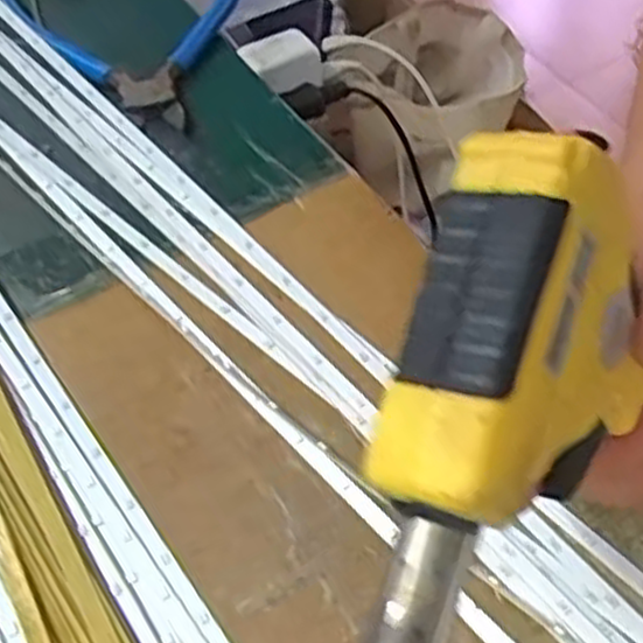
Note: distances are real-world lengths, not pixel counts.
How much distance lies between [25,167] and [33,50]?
0.073m

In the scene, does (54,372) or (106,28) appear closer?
(54,372)

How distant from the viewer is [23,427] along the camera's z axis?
0.331 metres

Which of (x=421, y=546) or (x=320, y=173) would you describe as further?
(x=320, y=173)

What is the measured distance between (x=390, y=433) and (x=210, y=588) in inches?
5.48

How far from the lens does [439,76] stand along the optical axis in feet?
2.956

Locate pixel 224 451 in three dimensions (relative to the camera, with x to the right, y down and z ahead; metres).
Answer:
(-0.033, 0.046, 0.324)

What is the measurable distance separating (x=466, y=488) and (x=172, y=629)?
149 mm

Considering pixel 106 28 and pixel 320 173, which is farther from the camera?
pixel 106 28

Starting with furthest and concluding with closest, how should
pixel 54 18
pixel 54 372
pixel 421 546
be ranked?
pixel 54 18 > pixel 54 372 > pixel 421 546

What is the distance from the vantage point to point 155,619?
0.929 feet

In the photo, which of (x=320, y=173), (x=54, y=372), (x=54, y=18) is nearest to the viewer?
(x=54, y=372)

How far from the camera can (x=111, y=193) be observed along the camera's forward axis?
0.411 m

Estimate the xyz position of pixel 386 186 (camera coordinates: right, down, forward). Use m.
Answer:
(0.064, -0.125, 0.860)

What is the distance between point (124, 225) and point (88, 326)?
49mm

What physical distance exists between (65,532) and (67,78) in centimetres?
23.6

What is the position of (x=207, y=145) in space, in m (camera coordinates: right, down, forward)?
(-0.050, -0.079, 0.431)

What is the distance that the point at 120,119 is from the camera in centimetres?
43.0

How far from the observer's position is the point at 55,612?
28.2 cm

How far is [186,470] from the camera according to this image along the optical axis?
320 millimetres

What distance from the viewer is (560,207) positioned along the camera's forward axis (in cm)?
17.9

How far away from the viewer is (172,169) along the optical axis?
0.411 meters

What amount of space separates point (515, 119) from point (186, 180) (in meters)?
0.521
